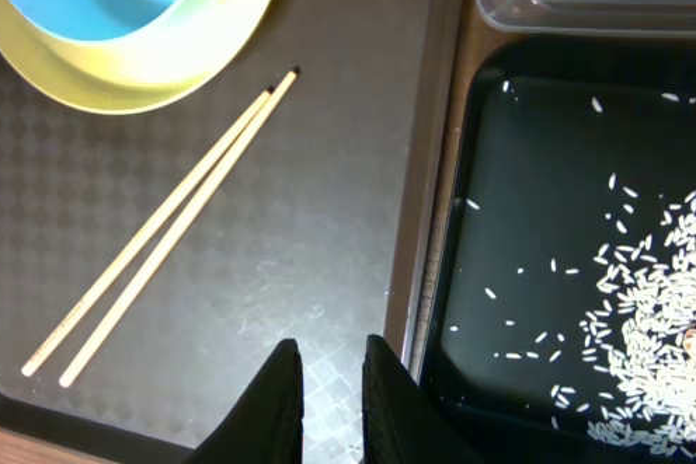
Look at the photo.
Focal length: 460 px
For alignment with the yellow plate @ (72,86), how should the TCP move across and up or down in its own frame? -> 14.1 centimeters left and 2.9 centimeters up
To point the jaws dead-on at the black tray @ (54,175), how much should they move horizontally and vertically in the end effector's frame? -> 16.3 centimeters left and 2.4 centimeters down
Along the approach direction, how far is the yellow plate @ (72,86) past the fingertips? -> 18.5 centimeters
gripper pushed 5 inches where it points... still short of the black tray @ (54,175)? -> yes
